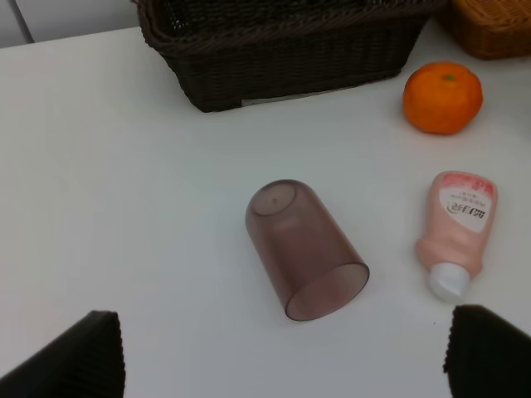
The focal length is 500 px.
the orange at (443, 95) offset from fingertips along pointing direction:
338 mm
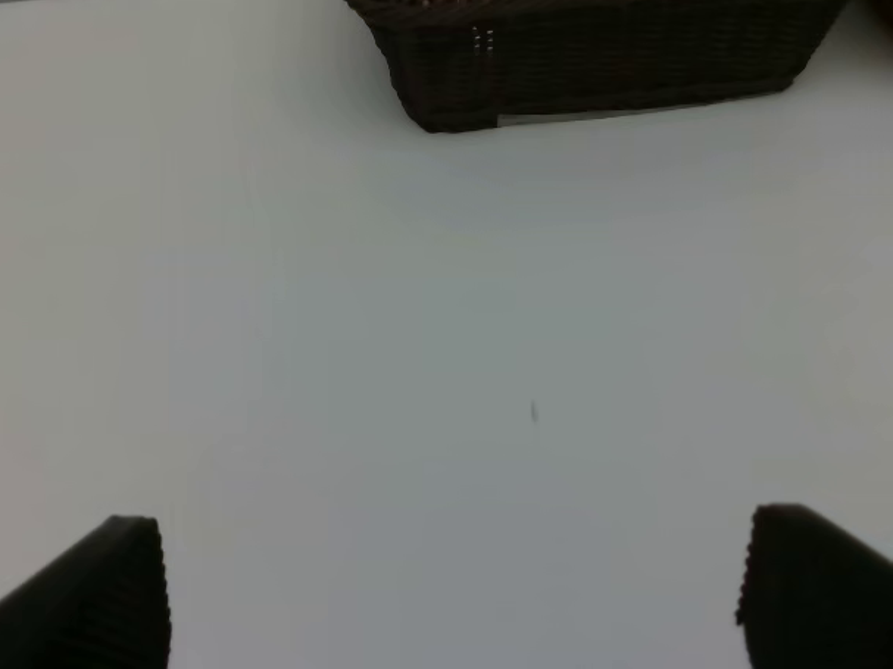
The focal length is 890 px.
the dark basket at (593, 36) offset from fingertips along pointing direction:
365 mm
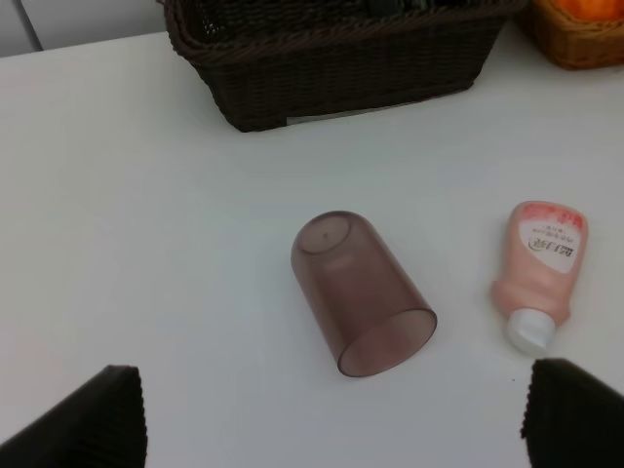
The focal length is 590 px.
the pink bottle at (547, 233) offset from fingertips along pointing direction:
244 mm
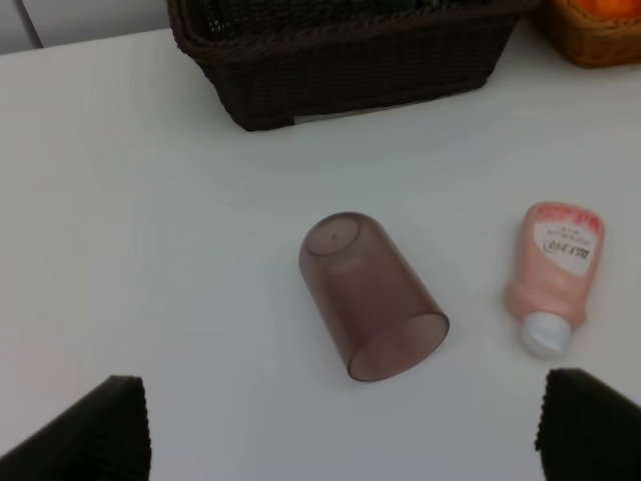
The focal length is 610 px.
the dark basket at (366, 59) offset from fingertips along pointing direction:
374 mm
